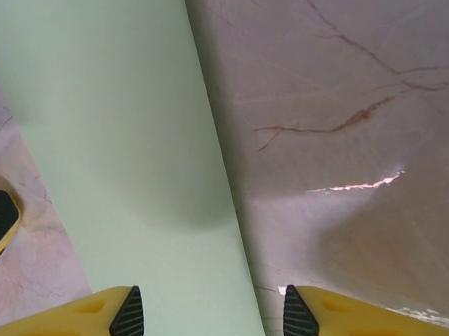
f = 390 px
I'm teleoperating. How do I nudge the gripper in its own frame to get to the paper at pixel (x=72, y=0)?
Shift 0.036 metres left, 0.064 metres up and 0.041 metres forward.

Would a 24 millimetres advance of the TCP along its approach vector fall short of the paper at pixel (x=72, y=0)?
Yes.

